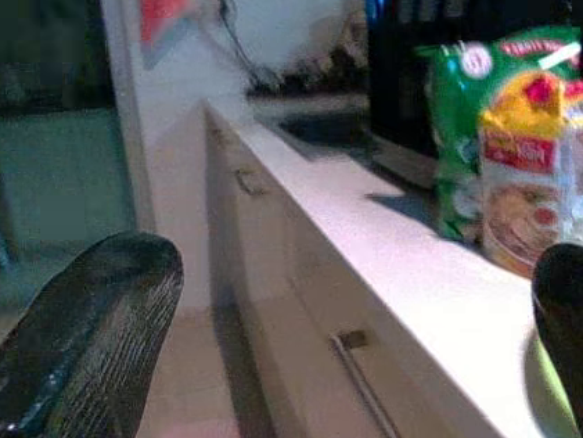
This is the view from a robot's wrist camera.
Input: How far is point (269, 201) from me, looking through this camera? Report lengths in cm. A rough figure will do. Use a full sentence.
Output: Along the camera's viewing axis, point (269, 201) is 81 cm out.
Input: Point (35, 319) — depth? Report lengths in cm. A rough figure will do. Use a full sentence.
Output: The photo places point (35, 319) at a depth of 7 cm.
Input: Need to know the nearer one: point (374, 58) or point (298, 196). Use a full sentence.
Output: Point (374, 58) and point (298, 196) differ in depth, and the closer of them is point (298, 196).
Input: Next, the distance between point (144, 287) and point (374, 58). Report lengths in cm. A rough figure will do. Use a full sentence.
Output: The segment joining point (144, 287) and point (374, 58) has a length of 70 cm.
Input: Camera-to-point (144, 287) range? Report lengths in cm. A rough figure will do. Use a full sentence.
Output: Point (144, 287) is at a depth of 8 cm.
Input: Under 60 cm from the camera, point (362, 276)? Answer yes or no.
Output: yes
